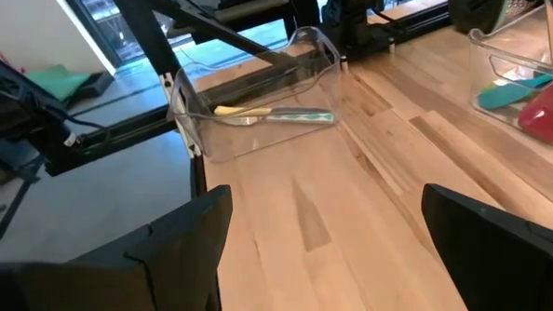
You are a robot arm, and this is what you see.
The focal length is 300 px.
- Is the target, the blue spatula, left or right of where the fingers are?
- I'd say right.
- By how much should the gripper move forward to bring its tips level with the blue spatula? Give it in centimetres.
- The blue spatula is 32.9 cm ahead.
